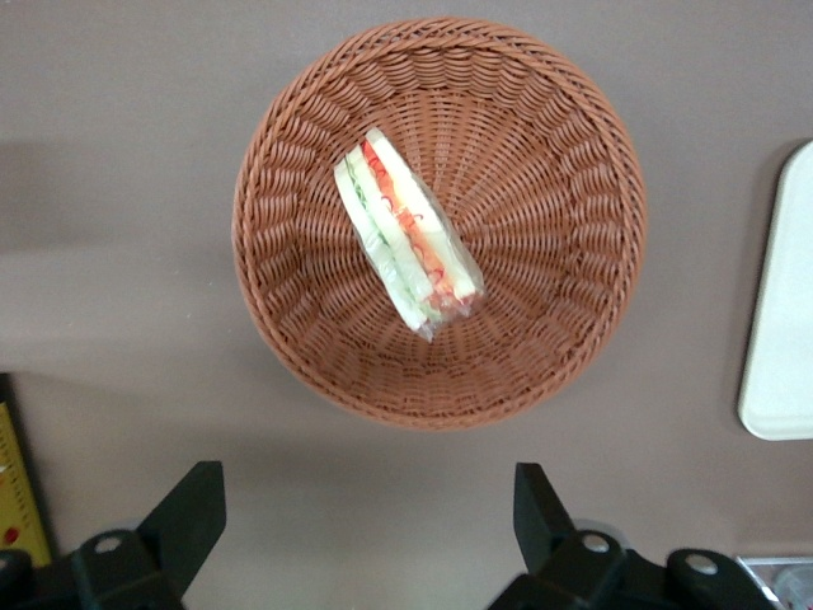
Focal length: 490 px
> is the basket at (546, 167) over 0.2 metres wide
yes
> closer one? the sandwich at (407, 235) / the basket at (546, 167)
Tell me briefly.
The closer one is the sandwich.
